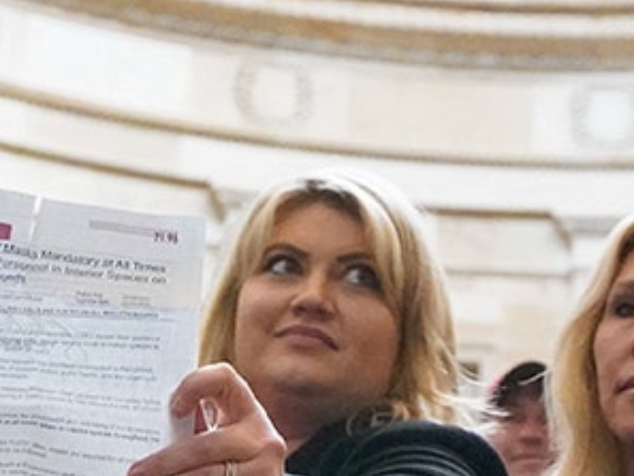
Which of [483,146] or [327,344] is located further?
[483,146]

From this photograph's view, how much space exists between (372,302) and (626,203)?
10898mm

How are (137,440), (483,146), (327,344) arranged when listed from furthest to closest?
(483,146), (327,344), (137,440)

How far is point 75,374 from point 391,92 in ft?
39.3

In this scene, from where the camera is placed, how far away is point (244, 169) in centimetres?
1310

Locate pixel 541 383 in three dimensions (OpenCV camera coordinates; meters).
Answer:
(0.80, 0.52, 5.54)

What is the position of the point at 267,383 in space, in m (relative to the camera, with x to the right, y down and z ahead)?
(-0.08, 0.24, 2.53)

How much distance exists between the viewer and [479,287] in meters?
13.0

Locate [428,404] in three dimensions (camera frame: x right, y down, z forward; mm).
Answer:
(184, 275, 2554)

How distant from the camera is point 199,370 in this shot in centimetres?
198

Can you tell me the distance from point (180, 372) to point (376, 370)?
2.03 feet

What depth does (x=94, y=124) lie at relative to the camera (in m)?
12.9

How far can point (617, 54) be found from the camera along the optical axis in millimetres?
13845

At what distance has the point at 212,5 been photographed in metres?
13.6

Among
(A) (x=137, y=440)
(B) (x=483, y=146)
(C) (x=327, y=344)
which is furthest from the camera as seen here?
(B) (x=483, y=146)

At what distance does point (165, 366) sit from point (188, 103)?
11472 mm

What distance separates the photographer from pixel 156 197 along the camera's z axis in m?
12.8

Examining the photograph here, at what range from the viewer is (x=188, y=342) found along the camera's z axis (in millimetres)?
2005

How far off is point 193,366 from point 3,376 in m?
0.24

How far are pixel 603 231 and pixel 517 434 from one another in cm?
816

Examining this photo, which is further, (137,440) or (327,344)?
(327,344)

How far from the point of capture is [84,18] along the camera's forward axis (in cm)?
1342
